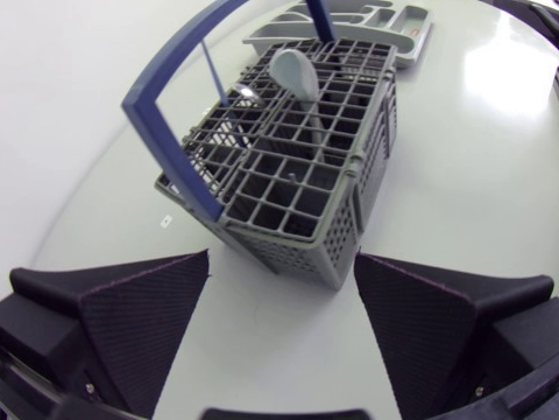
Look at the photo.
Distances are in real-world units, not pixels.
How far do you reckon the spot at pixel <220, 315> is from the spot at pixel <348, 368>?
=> ~136 mm.
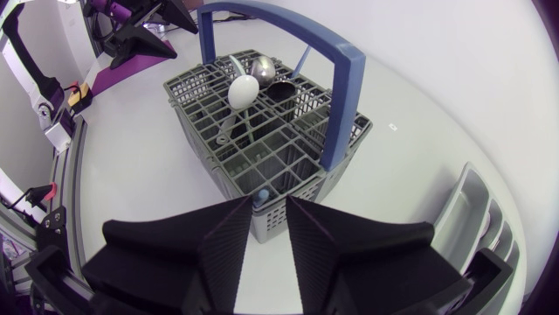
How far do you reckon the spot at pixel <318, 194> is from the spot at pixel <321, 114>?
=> ~78 mm.
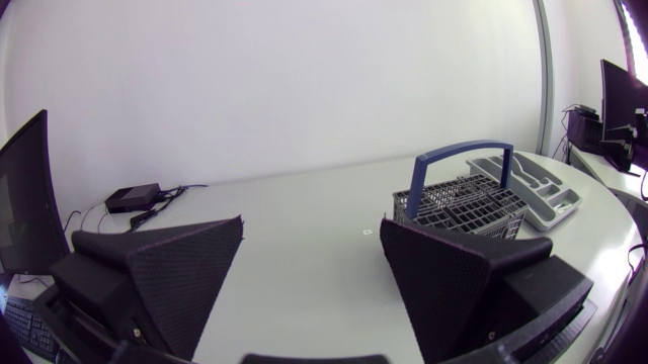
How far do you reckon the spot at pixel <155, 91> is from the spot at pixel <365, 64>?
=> ~748 mm.
